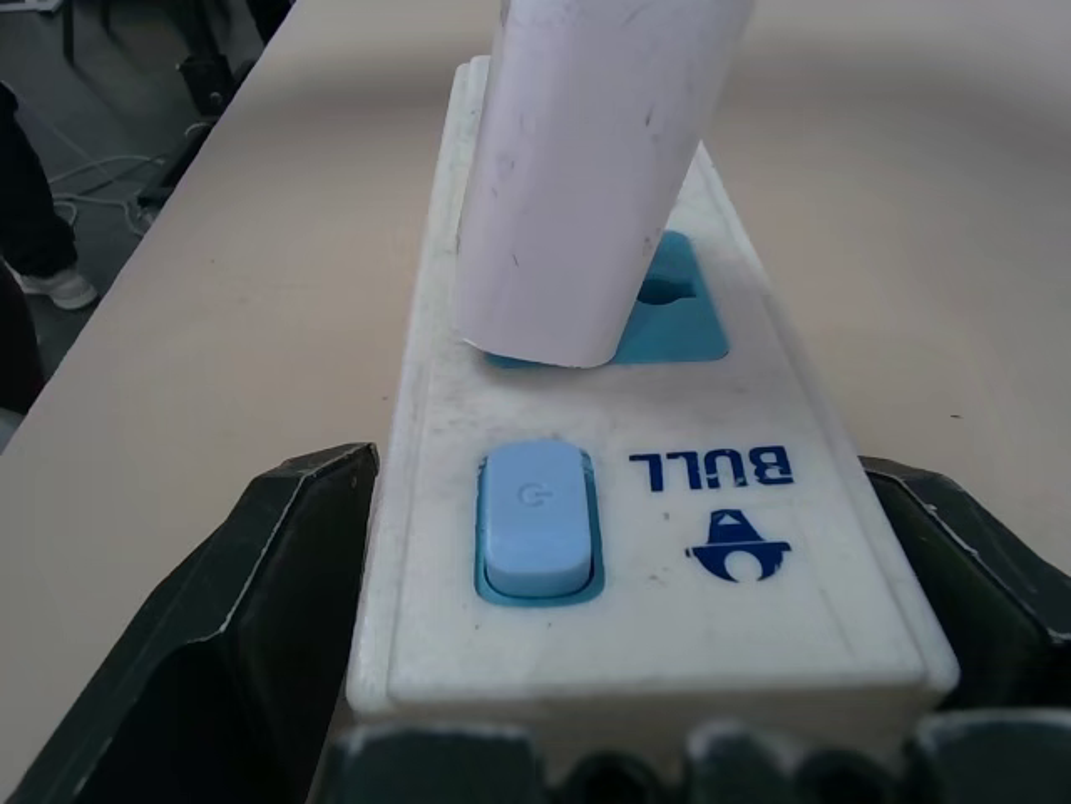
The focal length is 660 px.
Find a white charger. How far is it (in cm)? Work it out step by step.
Position in the image: (596, 170)
Edge pixels: (478, 148), (680, 188)
Span in the image = √((680 − 478)² + (188 − 148)²) = 206 px
Actual span ≈ 2.2 cm
Depth = focal length × actual span ÷ span in the image = 660 × 2.2 ÷ 206 = 7.0 cm
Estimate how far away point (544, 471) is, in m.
0.07
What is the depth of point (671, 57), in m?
0.06
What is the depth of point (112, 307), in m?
0.17
